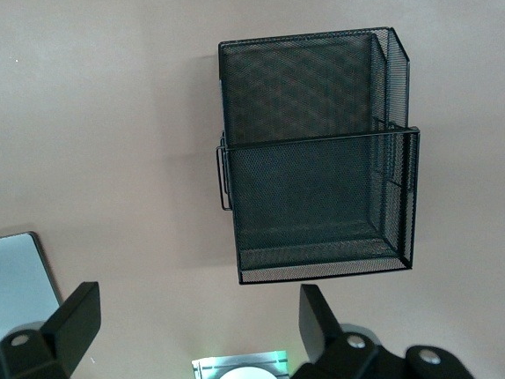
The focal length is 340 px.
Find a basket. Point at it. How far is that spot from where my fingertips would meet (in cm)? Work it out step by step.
Where the fingertips would meet: pixel (203, 293), depth ≈ 16.4 cm
Basket: pixel (318, 152), depth ≈ 58.3 cm
Forward = object depth − fingertip depth = 58.3 − 16.4 = 41.9 cm
Right of the fingertips ≈ 16.9 cm
Down from the fingertips ≈ -8.9 cm
Straight-line distance = √(forward² + right² + down²) = √(41.9² + 16.9² + (-8.9)²) = 46.0 cm
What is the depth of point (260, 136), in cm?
57.8
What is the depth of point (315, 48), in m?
0.541
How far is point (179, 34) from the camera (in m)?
0.537
